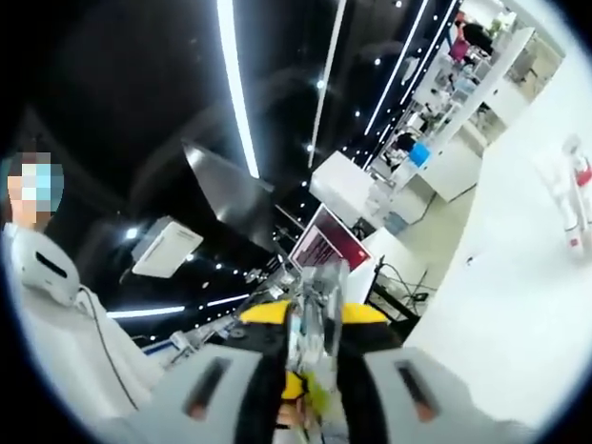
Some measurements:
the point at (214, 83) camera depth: 63 inches
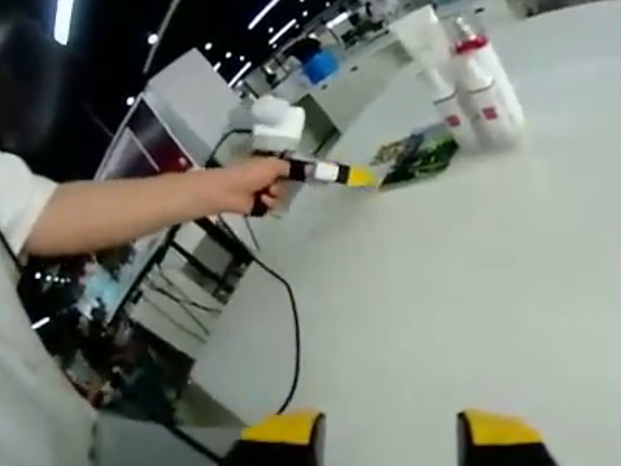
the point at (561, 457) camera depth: 4 inches
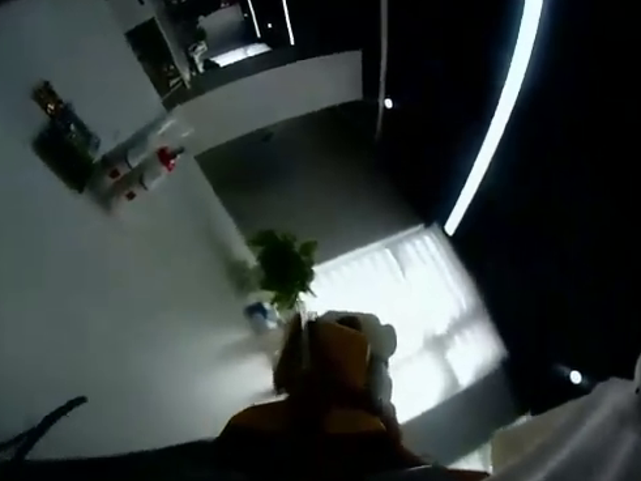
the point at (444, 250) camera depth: 110 inches
